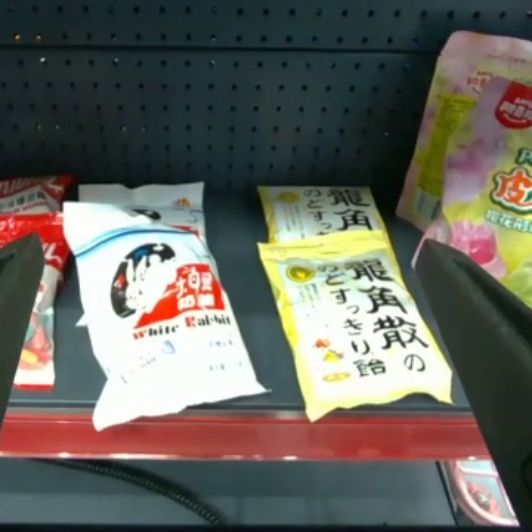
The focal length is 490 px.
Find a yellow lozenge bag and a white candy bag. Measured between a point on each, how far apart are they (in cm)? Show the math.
Yellow lozenge bag: at (367, 353), depth ≈ 35.0 cm
White candy bag: at (170, 352), depth ≈ 32.9 cm
Offset across the image ≈ 14.0 cm
Depth offset = 35.0 − 32.9 = 2.1 cm
Straight-line distance = √(offset across the image² + depth offset²) = √(14.0² + 2.1²) = 14.2 cm
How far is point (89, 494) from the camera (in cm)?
61.3
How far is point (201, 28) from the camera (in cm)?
39.7
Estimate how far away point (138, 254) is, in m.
0.363
